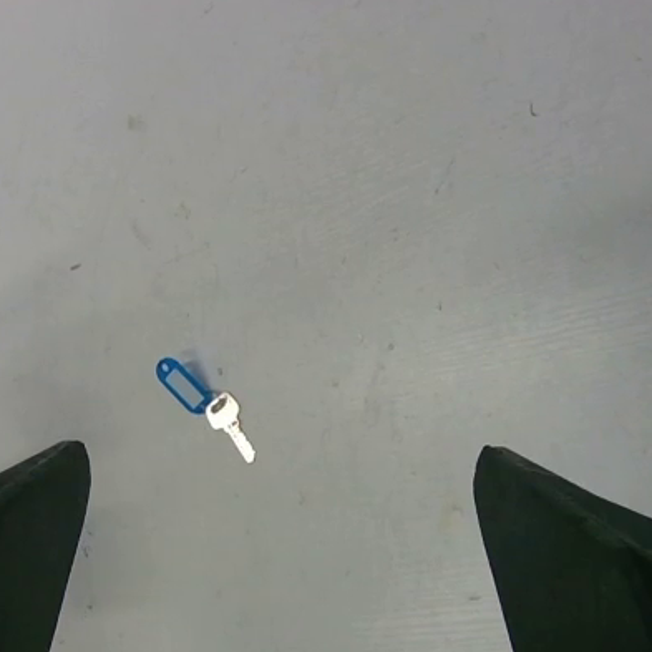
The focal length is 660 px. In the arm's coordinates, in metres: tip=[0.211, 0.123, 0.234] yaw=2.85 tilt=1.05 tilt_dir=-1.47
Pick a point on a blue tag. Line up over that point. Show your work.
Blue tag: pixel (194, 397)
Going straight down, the gripper lands at: (532, 432)
Error right in the picture ~ -0.233 m
Error up in the picture ~ 0.021 m
Picture right, in the arm's axes = (cos(yaw), sin(yaw)) = (cos(2.85), sin(2.85)) = (-0.958, 0.287)
Picture up, in the arm's axes = (-sin(yaw), cos(yaw)) = (-0.287, -0.958)
Move = error right * picture right + error up * picture up = -0.233 * (-0.958, 0.287) + 0.021 * (-0.287, -0.958) = (0.217, -0.087) m
Goal = tip + move = (0.211, 0.123) + (0.217, -0.087) = (0.428, 0.036) m
Length of the move = sqrt(0.217**2 + (-0.087)**2) = 0.234 m
Lined up before the move (within 0.02 m)? 0.234 >= 0.02, so no
